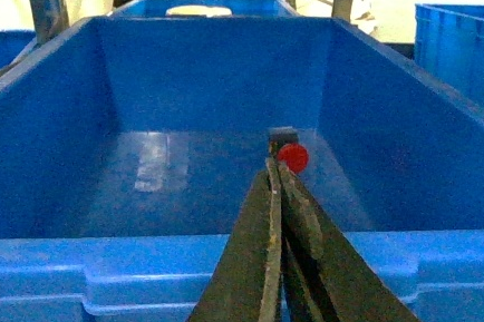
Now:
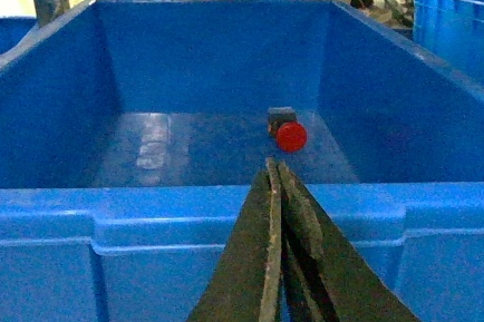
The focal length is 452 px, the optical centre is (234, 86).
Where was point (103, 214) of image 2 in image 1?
[95, 270]
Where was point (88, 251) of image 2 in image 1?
[79, 310]
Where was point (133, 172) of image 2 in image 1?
[131, 196]
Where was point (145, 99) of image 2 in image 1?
[144, 118]
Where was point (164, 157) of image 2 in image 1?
[162, 179]
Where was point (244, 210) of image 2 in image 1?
on the gripper
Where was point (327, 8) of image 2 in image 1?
[328, 26]
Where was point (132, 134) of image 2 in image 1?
[129, 155]
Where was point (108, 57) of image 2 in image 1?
[107, 75]
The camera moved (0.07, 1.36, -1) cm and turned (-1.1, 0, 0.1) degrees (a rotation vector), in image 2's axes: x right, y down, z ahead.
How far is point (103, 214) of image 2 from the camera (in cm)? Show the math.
In image 1: (95, 270)
Lens distortion: small
Corrected for the turn = (95, 270) rotated by (1.1, 0, -0.1) degrees = (96, 260)
Disparity in y = 260 - 214 = 46 px
Pixels from centre = 260 - 86 = 174 px
Depth = (focal length · move down - pixels from centre · move ahead) / disparity = (452 · 1.36 - 174 · (-1)) / 46 = (614.72 - (-174)) / 46 = 788.72 / 46 = 17.1 cm
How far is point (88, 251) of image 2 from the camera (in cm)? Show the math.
In image 1: (79, 310)
Lens distortion: small
Corrected for the turn = (79, 310) rotated by (1.1, 0, -0.1) degrees = (81, 300)
Disparity in y = 300 - 251 = 49 px
Pixels from centre = 300 - 86 = 214 px
Depth = (focal length · move down - pixels from centre · move ahead) / disparity = (452 · 1.36 - 214 · (-1)) / 49 = (614.72 - (-214)) / 49 = 828.72 / 49 = 16.9 cm
